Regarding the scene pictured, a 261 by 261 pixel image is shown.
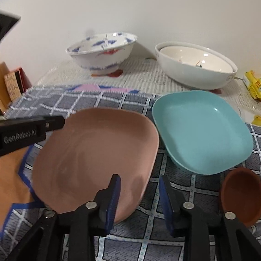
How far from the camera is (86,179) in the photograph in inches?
5.98

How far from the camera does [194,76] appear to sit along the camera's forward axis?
0.228m

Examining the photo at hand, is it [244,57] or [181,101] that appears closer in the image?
[181,101]

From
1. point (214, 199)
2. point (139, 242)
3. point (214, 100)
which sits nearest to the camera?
point (139, 242)

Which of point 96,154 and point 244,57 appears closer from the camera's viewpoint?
point 96,154

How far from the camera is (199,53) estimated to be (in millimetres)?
323

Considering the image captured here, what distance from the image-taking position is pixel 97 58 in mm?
264

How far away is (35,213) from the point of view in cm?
12.5

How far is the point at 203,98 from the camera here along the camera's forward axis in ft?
0.718

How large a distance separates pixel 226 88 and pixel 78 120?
347 millimetres

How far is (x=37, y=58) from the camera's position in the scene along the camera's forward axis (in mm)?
465

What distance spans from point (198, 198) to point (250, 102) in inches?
11.73

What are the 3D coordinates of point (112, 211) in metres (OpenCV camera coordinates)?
(-0.012, 0.048, 0.075)

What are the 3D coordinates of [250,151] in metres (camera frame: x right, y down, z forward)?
(0.161, 0.024, 0.138)

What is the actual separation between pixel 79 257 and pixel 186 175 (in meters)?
0.151

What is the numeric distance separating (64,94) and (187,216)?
0.287m

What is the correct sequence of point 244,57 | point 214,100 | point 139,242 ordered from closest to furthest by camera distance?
point 139,242 → point 214,100 → point 244,57

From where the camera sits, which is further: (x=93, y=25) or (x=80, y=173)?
(x=93, y=25)

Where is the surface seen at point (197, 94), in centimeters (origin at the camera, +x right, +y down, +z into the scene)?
(11.4, -6.4, 22.0)

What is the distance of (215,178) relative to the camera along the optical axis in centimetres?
15.1

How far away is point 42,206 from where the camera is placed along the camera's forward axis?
13.0 centimetres

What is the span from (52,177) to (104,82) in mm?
233

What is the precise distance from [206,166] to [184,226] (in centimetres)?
12.1
